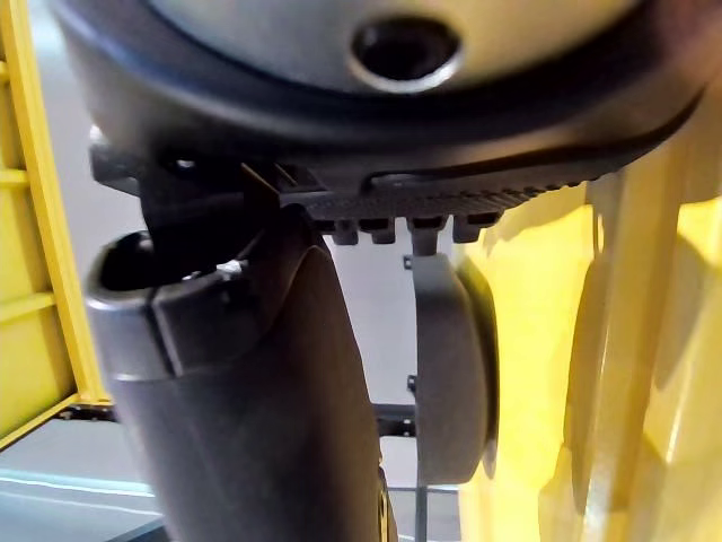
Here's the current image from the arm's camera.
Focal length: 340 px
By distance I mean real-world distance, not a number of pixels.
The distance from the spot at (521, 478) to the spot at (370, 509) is 3.0 inches.
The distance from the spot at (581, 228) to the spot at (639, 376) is 1.4 inches.
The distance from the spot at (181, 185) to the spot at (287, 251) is 0.8 inches.
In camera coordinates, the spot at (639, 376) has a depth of 3.1 inches.
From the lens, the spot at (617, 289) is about 3.0 inches away.
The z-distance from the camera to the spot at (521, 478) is 5.2 inches.
